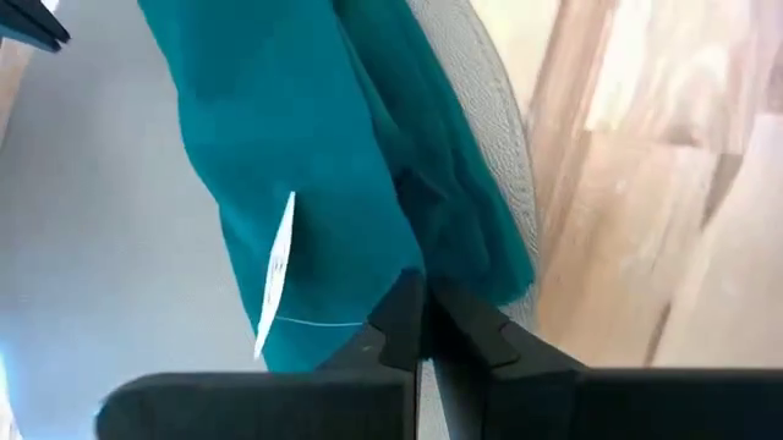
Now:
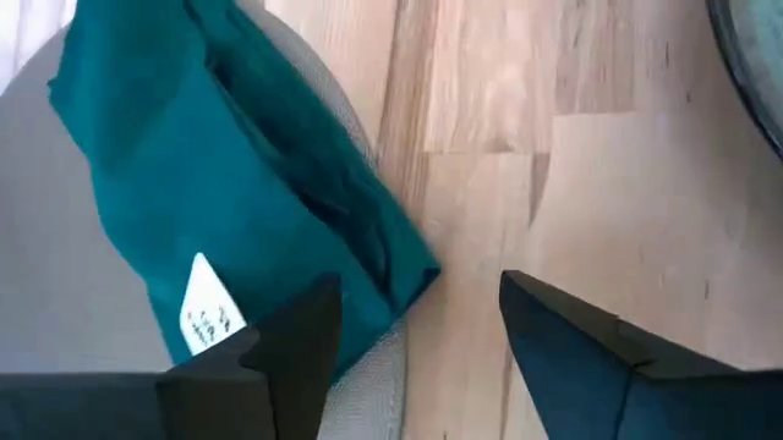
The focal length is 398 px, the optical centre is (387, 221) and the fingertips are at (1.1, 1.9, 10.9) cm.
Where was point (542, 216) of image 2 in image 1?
[718, 223]
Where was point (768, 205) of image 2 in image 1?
out of view
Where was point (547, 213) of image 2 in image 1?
[725, 220]
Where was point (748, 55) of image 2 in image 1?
out of view
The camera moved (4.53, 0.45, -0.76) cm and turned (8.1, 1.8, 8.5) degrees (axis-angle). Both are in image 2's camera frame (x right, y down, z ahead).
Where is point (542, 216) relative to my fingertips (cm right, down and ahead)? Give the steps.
Same point in image 1: (718, 223)
Lens distortion: small
Corrected for the turn = (718, 223) rotated by (-8.1, -1.8, -8.5) degrees = (699, 231)
Parallax in x = 699 − 542 = 157 px
Pixels from centre = 699 − 387 = 312 px
Depth = (focal length × move right − pixels from centre × move ahead) ÷ parallax = (398 × 4.53 − 312 × (-0.76)) ÷ 157 = (1802.94 − (-237.12)) ÷ 157 = 2040.06 ÷ 157 = 13.0 cm
Right of the camera = (x − centre x) × depth ÷ focal length = (542 − 387) × 13.0 ÷ 398 = 5.1 cm
Down from the camera = (y − centre y) × depth ÷ focal length = (216 − 221) × 13.0 ÷ 398 = -0.2 cm
Offset = (right, down, depth) − fingertips = (5.1, -0.2, 13.0) − (1.1, 1.9, 10.9) = (4.0, -2.1, 2.1) cm
Is that point where the fingertips would close? no
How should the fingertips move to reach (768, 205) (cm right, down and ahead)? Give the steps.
Same point in image 1: out of view, so can't triangulate
Depth ≈ 10.5 cm
Right of the camera ≈ 10.2 cm
Down from the camera ≈ -0.4 cm
Offset = (right, down, depth) − fingertips = (10.2, -0.4, 10.5) − (1.1, 1.9, 10.9) = (9.1, -2.3, -0.4) cm
Is that point where the fingertips would close? no
